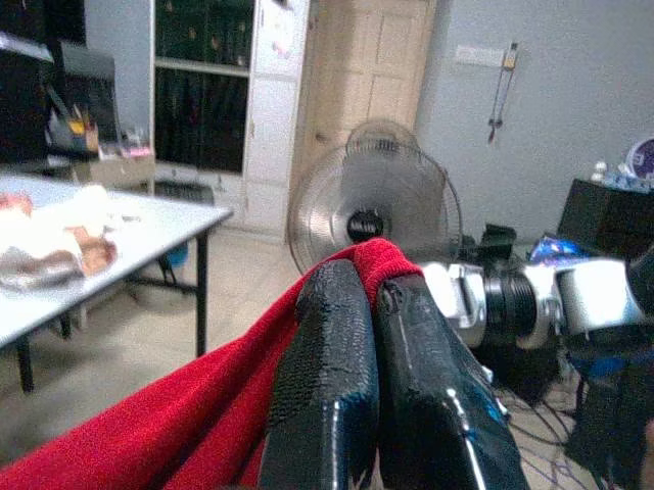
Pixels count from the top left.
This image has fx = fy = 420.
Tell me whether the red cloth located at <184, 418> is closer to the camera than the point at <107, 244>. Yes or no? yes
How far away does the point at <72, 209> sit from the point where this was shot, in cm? 82.9
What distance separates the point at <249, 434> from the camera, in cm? 8.5
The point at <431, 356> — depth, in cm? 6.1
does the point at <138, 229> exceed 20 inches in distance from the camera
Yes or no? yes
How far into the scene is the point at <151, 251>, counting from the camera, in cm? 76.6
